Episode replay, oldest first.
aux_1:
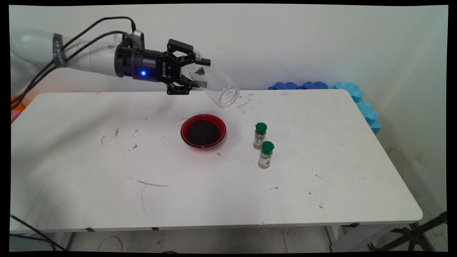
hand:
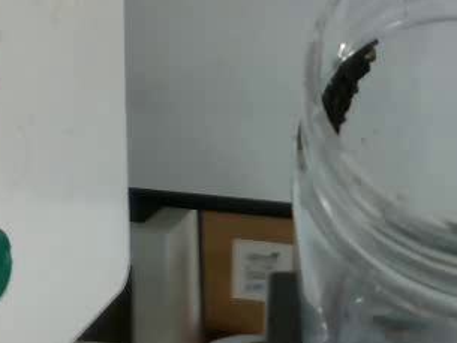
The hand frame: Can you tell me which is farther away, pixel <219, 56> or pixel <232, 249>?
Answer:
Pixel <232, 249>.
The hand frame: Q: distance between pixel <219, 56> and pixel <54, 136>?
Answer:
436 mm.
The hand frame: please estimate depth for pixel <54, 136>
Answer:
702 mm.
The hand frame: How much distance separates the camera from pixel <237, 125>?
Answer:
1133 mm.
